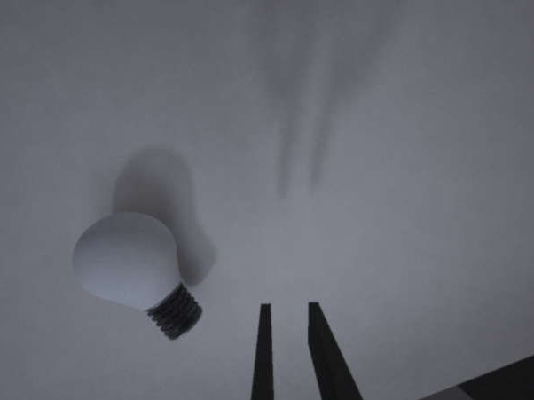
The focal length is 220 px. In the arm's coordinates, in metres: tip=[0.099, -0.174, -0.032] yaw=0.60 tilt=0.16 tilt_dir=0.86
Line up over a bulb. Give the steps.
Bulb: pixel (137, 270)
Going straight down, the gripper lands at: (268, 272)
Offset right in the image ≈ -0.076 m
Offset up in the image ≈ 0.029 m
Image right, in the arm's axes = (cos(yaw), sin(yaw)) = (cos(0.60), sin(0.60)) = (0.825, 0.565)
Image up, in the arm's axes = (-sin(yaw), cos(yaw)) = (-0.565, 0.825)
Move = offset right × image right + offset up × image up = -0.076 × (0.825, 0.565) + 0.029 × (-0.565, 0.825) = (-0.079, -0.019) m
New position = tip + move = (0.099, -0.174) + (-0.079, -0.019) = (0.020, -0.193) m
Length of the move = √((-0.079)² + (-0.019)²) = 0.081 m
Lined up already (within 0.02 m)? 0.081 ≥ 0.02, so no
